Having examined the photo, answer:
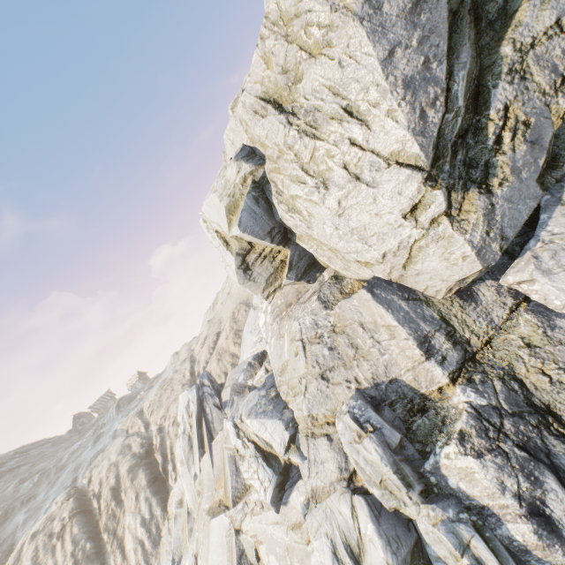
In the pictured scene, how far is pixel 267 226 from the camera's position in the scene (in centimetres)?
1628

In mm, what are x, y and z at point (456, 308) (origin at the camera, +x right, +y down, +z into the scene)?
(7295, 1090, 11820)

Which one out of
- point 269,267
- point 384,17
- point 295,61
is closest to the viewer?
point 384,17

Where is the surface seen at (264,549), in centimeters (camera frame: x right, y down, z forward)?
(-92, 1364, 1443)

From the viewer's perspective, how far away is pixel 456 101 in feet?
31.6

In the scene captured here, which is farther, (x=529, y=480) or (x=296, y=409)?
(x=296, y=409)

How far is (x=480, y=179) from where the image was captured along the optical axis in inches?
400

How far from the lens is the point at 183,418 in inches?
910

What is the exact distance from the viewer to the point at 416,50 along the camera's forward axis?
9.62m

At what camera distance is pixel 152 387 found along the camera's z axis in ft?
184

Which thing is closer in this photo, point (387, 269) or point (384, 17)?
point (384, 17)

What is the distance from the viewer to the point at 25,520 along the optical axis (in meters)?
37.6

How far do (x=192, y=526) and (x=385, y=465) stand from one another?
17.7 metres

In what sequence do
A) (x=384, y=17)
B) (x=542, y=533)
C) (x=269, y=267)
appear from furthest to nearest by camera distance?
(x=269, y=267) > (x=384, y=17) > (x=542, y=533)

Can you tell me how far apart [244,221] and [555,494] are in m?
16.0

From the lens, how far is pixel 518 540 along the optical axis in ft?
28.2

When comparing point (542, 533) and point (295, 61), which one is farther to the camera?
point (295, 61)

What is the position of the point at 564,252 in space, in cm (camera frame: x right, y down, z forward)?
(966, -101, 968)

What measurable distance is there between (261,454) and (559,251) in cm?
1597

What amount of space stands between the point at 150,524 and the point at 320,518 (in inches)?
800

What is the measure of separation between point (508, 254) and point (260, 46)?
14152 mm

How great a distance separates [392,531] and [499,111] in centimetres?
1542

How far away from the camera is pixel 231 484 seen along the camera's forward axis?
17.3 meters
